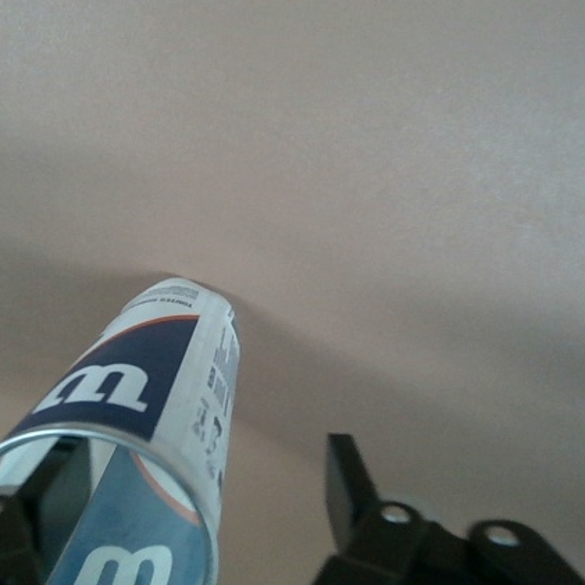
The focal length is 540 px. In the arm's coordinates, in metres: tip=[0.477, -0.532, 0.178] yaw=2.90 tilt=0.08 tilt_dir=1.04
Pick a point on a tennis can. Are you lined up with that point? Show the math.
Tennis can: pixel (161, 382)
Where the gripper would land: (208, 475)
Gap right in the picture ~ -0.017 m
Gap up in the picture ~ 0.023 m
Picture right, in the arm's axes = (cos(yaw), sin(yaw)) = (cos(2.90), sin(2.90)) = (-0.971, 0.239)
Picture up, in the arm's axes = (-sin(yaw), cos(yaw)) = (-0.239, -0.971)
Move = gap right * picture right + gap up * picture up = -0.017 * (-0.971, 0.239) + 0.023 * (-0.239, -0.971) = (0.011, -0.026) m
New position = tip + move = (0.477, -0.532) + (0.011, -0.026) = (0.488, -0.558) m
Length of the move = sqrt(0.011**2 + (-0.026)**2) = 0.028 m
Lined up (within 0.02 m)? 0.028 >= 0.02, so no
